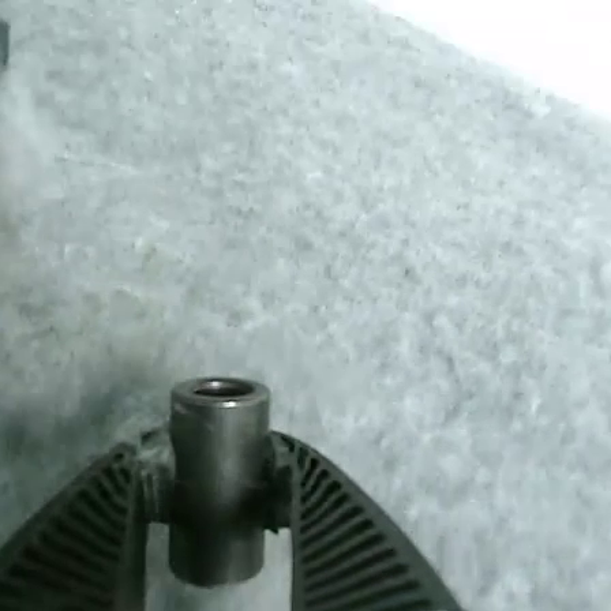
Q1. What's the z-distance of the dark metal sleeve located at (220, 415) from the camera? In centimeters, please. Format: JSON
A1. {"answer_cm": 10.9}

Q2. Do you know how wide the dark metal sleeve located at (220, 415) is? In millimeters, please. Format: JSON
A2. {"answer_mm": 17}

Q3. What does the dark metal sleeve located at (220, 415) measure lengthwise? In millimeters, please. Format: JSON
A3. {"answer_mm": 39}

